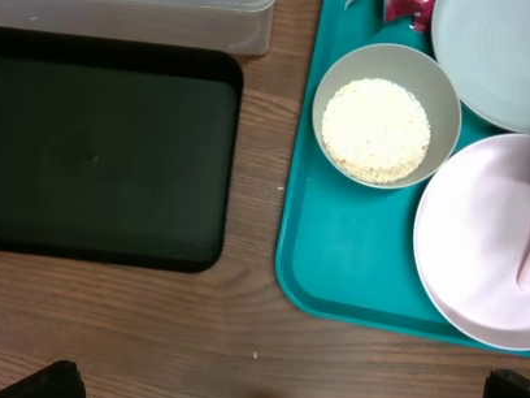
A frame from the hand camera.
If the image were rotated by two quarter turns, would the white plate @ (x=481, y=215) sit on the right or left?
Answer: left
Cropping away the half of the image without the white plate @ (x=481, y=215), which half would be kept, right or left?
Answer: right
